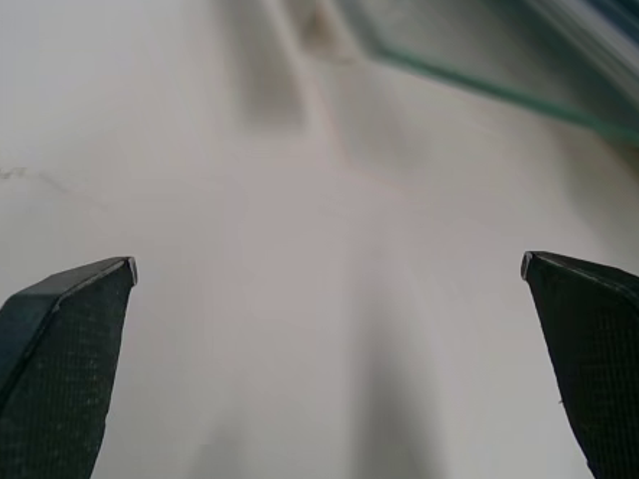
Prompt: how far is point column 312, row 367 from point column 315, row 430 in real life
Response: Estimated: 1.6 cm.

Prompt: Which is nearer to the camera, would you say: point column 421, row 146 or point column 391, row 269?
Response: Point column 391, row 269, I think.

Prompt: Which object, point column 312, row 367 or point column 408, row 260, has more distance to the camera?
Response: Point column 408, row 260 is further.

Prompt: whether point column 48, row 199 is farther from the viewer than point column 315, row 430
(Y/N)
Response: Y

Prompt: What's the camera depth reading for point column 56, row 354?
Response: 7.0 cm or so.

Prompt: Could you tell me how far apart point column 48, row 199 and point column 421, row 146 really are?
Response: It's about 12.4 cm.

